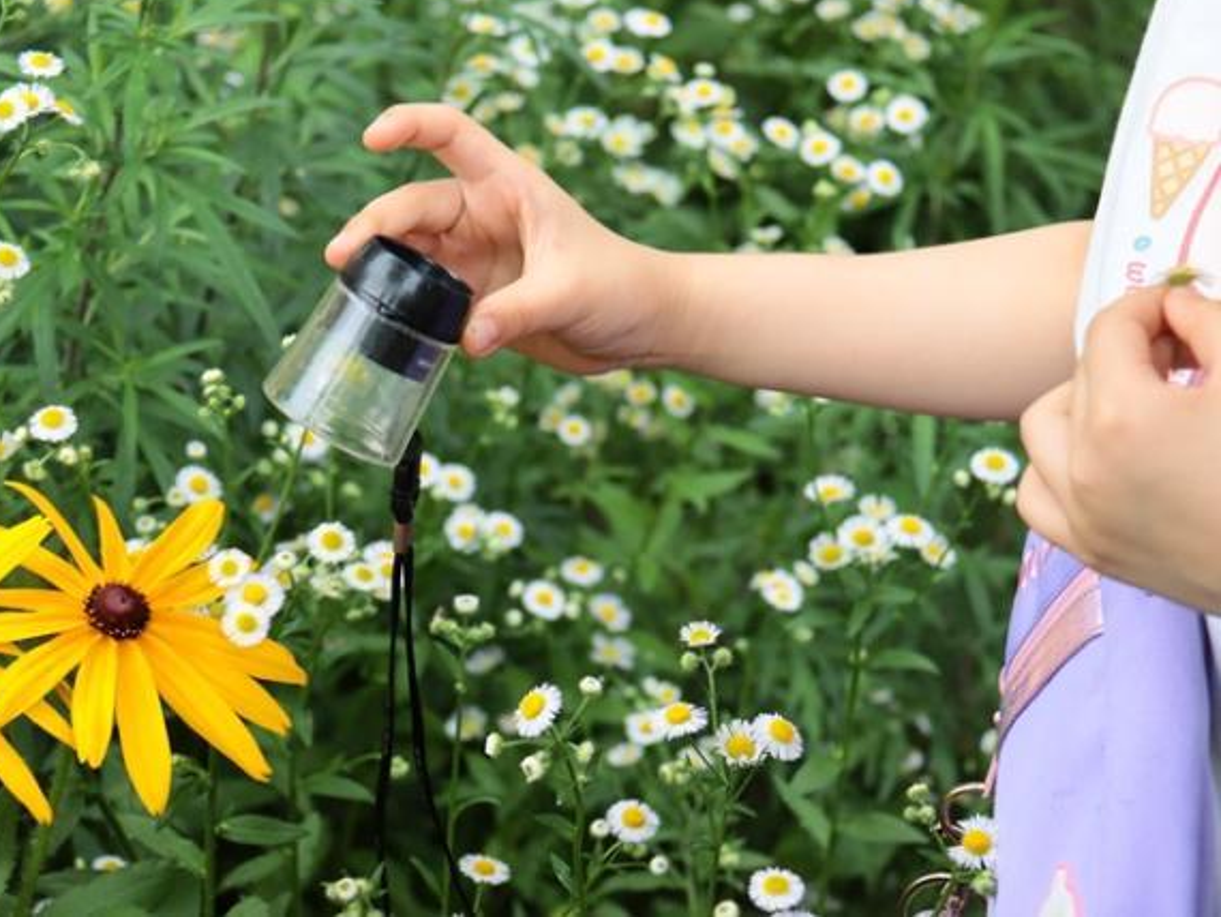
What's the camera depth reading for the black cap? [cm] No need to be exact.
95
Is the spot at <1196, 562> out past 50 centimeters from the camera? (Y/N)
Y
How far does the clear plastic cylinder lie from the point of view of this shot? [cm] No need to be exact.
96
Checking: how far is the spot at <166, 603> from my camera right now? [cm] No need to be exact.
95
Find the distance between the spot at <123, 588> and the camera. [cm] No need to be exact.
94
